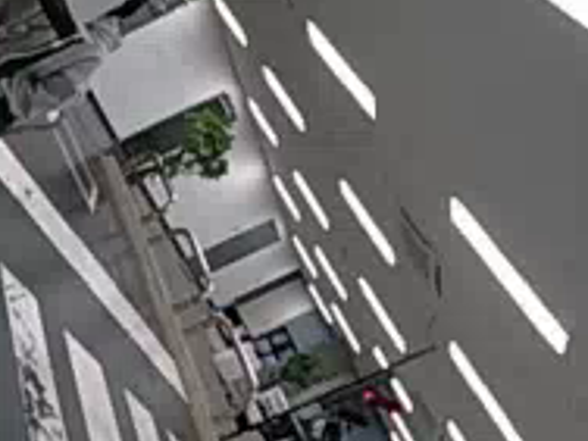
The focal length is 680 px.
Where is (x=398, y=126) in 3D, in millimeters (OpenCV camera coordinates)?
(779, -723, 5360)

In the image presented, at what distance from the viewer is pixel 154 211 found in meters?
7.937

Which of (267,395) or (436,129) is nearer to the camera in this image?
(436,129)

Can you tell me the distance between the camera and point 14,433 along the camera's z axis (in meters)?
2.556

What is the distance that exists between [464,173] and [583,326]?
1192 mm

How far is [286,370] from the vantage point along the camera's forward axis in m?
8.420

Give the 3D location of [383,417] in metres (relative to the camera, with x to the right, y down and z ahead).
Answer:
(1.154, 2.646, 9.424)

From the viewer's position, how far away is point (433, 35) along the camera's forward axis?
4.217 meters

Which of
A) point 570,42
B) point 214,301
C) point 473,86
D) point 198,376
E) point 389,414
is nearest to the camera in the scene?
point 570,42

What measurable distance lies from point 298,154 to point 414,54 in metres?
3.279

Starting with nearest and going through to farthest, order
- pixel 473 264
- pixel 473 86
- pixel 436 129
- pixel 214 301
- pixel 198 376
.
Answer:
1. pixel 473 86
2. pixel 436 129
3. pixel 473 264
4. pixel 198 376
5. pixel 214 301

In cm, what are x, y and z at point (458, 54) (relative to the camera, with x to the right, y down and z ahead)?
(91.6, -94.8, 401.4)

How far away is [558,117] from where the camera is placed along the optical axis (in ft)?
11.156

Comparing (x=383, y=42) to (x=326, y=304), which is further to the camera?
(x=326, y=304)

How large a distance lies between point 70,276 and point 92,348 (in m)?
0.568

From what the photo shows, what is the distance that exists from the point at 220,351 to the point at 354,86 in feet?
12.202

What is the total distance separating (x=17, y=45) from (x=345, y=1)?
338.1cm

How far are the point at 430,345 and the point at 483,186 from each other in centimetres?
300.6

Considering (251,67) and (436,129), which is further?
(251,67)

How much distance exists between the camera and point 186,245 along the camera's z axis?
317.32 inches

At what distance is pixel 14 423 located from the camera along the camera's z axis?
8.510 ft

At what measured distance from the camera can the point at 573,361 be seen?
14.667 ft

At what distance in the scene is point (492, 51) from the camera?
3677 millimetres
